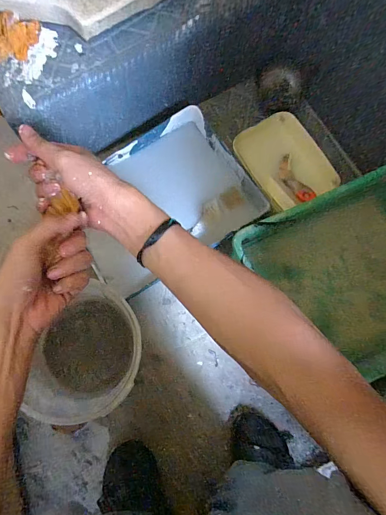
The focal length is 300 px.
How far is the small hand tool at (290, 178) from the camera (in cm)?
59.3
